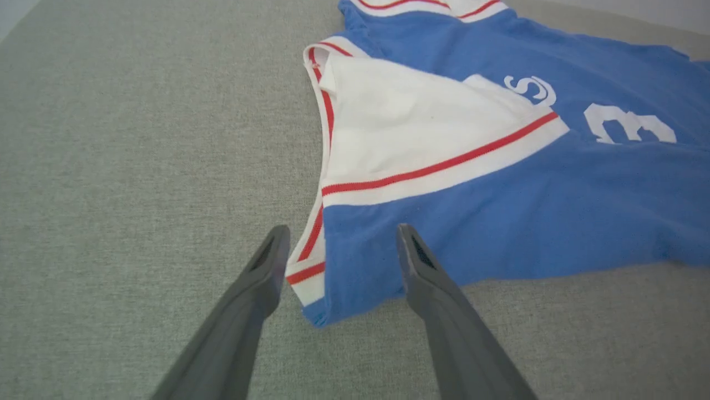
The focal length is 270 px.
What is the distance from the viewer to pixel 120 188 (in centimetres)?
15.4

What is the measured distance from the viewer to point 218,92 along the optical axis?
0.626 ft

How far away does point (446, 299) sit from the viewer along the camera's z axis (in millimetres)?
70

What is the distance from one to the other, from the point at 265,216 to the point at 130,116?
0.122m

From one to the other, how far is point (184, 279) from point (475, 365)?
136 mm

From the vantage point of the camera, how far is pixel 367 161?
0.504 feet

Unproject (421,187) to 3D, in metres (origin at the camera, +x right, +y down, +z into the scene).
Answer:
(0.037, -0.003, 0.149)

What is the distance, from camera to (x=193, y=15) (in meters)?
0.243

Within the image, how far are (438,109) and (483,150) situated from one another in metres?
0.036

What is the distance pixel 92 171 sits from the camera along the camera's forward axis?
159mm

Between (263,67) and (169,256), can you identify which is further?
(263,67)

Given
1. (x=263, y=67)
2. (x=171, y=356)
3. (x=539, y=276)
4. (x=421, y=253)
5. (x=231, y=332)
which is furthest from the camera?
(x=263, y=67)

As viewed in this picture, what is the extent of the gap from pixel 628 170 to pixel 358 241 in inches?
7.43

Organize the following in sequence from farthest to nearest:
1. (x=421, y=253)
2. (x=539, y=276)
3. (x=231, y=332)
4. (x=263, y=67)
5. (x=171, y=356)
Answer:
(x=263, y=67) > (x=539, y=276) > (x=171, y=356) > (x=421, y=253) > (x=231, y=332)

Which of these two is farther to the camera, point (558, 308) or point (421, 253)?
point (558, 308)

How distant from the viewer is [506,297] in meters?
0.150

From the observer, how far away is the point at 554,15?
0.310 metres

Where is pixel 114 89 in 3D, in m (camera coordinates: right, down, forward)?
(-0.173, -0.075, 0.192)

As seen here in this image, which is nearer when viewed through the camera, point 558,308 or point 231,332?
point 231,332

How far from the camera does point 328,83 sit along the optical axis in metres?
0.176

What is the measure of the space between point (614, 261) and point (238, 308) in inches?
7.78

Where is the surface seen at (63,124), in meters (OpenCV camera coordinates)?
(-0.197, -0.047, 0.176)
